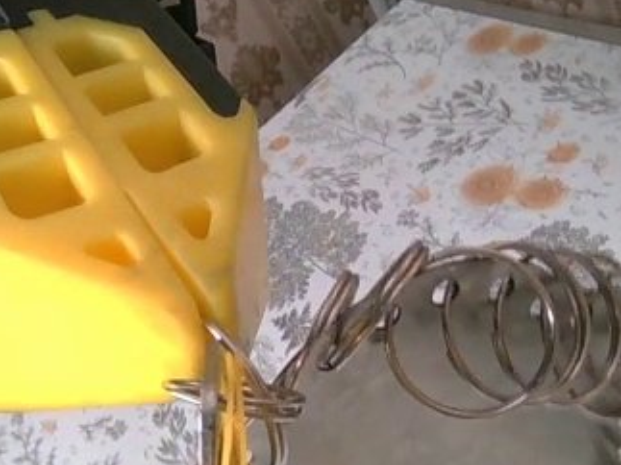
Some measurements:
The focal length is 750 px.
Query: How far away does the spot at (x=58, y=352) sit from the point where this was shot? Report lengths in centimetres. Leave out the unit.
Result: 9.5
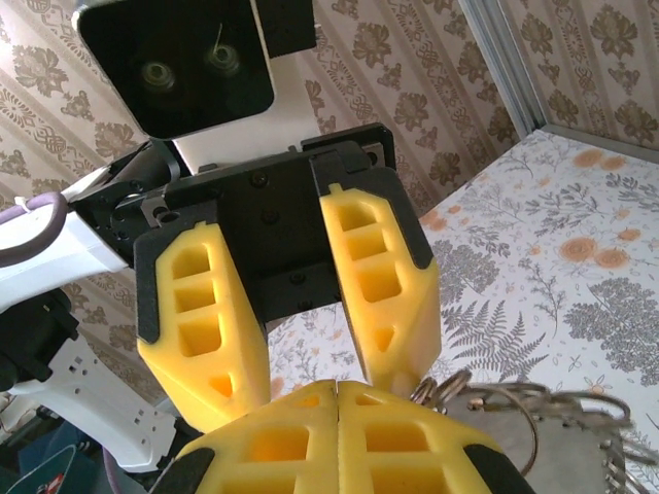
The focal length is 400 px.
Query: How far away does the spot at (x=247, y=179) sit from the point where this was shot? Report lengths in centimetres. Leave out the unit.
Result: 14.0
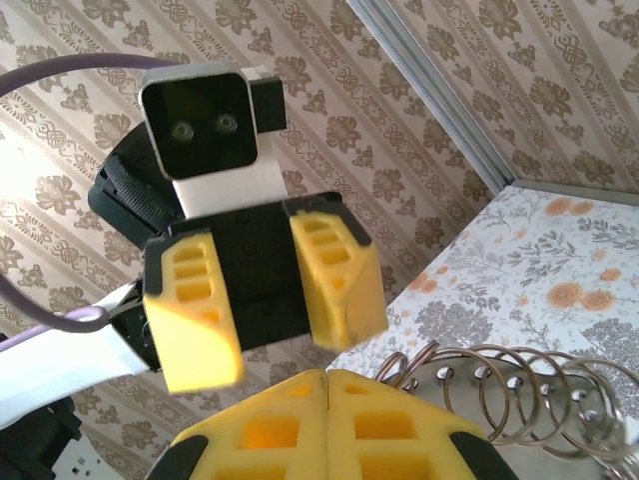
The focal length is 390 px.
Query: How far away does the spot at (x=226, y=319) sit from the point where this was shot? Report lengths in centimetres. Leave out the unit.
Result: 11.5
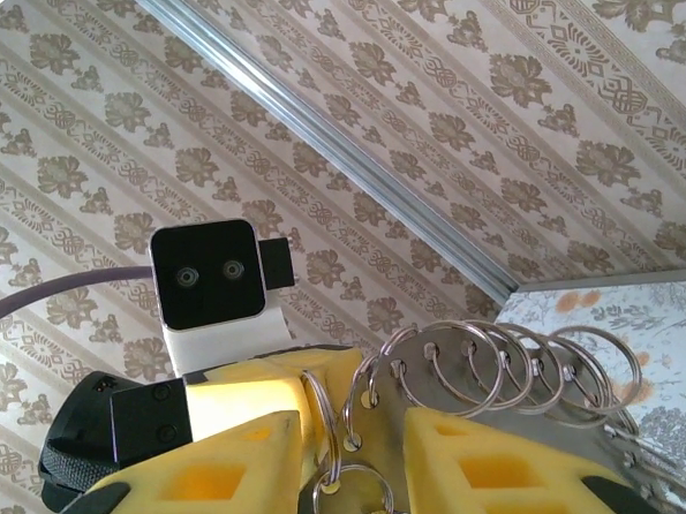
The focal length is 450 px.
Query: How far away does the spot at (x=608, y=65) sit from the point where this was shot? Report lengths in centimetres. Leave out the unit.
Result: 39.5
